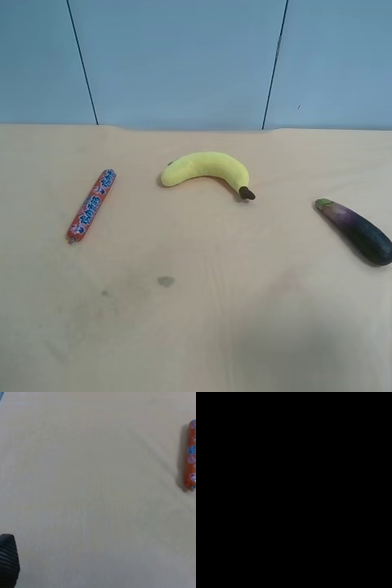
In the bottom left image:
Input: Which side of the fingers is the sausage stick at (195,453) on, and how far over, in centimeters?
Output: Right by 14.4 cm
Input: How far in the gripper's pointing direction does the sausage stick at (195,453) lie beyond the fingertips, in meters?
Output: About 0.325 m
